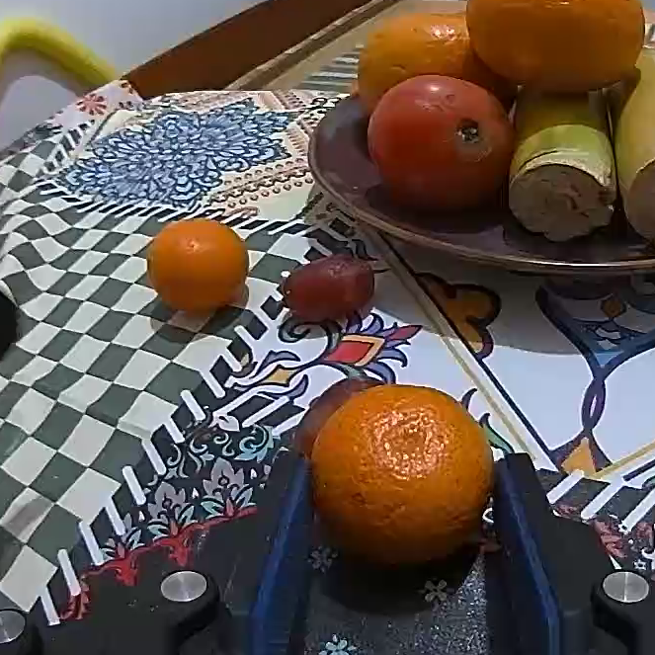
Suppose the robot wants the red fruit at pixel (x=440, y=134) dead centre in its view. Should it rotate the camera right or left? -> right
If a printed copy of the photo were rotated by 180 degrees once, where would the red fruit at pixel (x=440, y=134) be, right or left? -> left
